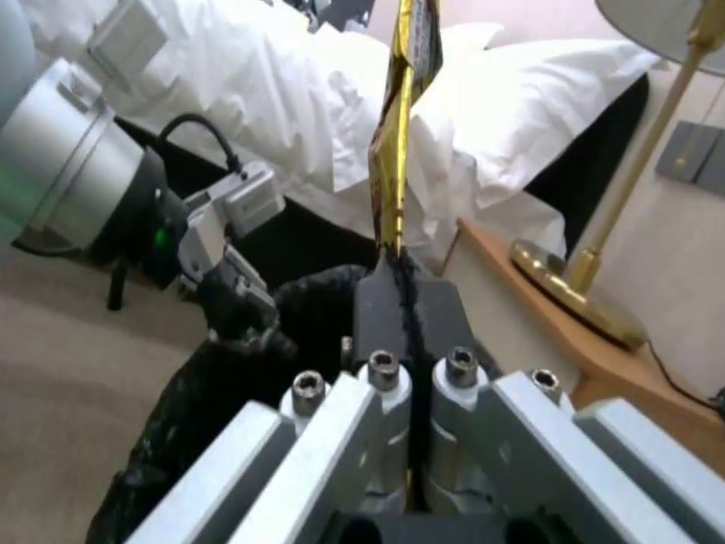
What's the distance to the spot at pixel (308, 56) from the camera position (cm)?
69.4 cm
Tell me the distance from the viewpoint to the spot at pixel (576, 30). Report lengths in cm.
113.8 cm
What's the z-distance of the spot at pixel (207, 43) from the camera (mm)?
632 mm
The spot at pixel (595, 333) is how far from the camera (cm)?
55.3 cm
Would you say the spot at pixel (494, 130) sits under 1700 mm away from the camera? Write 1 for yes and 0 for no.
1
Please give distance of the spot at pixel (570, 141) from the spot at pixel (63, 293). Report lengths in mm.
1161 mm
